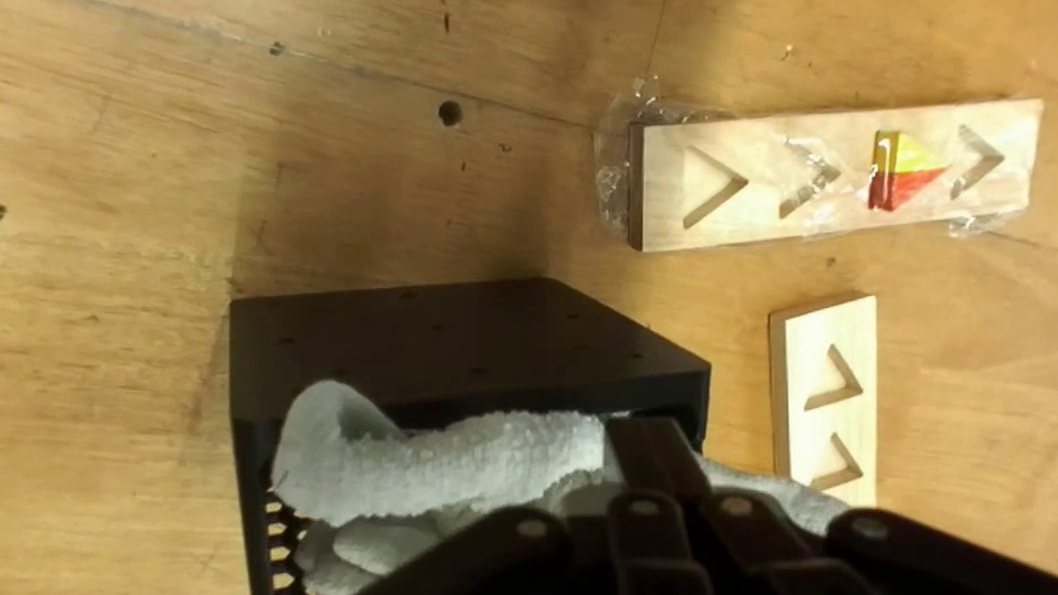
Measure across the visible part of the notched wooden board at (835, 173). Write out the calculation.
True span ≈ 5.4 cm
Edges: (831, 112), (839, 231)
Apparent span = √((839 - 831)² + (231 - 112)²) = 119 px
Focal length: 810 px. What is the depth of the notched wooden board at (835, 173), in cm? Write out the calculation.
Distance from the camera = focal length · true span / apparent span = 810 · 5.4 / 119 = 36.8 cm
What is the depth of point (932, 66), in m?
0.38
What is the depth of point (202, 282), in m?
0.31
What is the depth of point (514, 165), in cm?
33.7
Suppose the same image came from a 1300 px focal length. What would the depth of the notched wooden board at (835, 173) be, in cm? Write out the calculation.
Distance from the camera = focal length · true span / apparent span = 1300 · 5.4 / 119 = 59.0 cm
